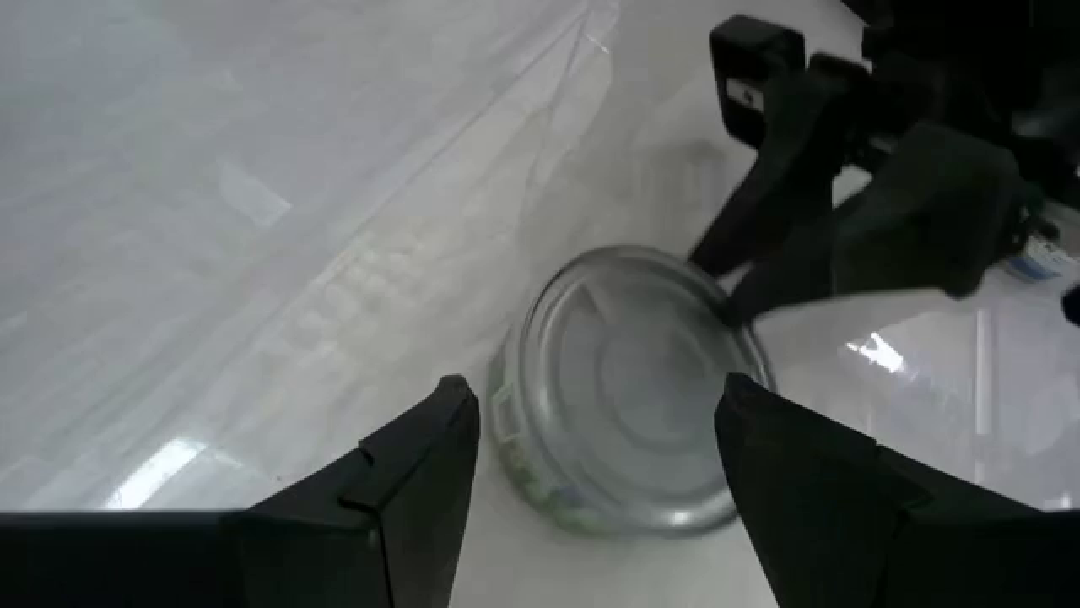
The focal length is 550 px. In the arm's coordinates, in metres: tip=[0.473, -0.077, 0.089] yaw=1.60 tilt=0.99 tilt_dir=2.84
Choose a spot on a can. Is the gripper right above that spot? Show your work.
Can: at (620, 353)
Where the gripper would land: (530, 449)
Gap right in the picture ≈ 0.025 m
Gap up in the picture ≈ 0.029 m
Picture right, in the arm's axes = (cos(yaw), sin(yaw)) = (cos(1.60), sin(1.60)) = (-0.029, 1.000)
Picture up, in the arm's axes = (-sin(yaw), cos(yaw)) = (-1.000, -0.029)
Move = gap right × picture right + gap up × picture up = 0.025 × (-0.029, 1.000) + 0.029 × (-1.000, -0.029) = (-0.030, 0.024) m
Target = tip + move = (0.473, -0.077) + (-0.030, 0.024) = (0.443, -0.053) m
Distance to move = √((-0.030)² + 0.024²) = 0.038 m
Lined up (within 0.02 m)? 0.038 ≥ 0.02, so no
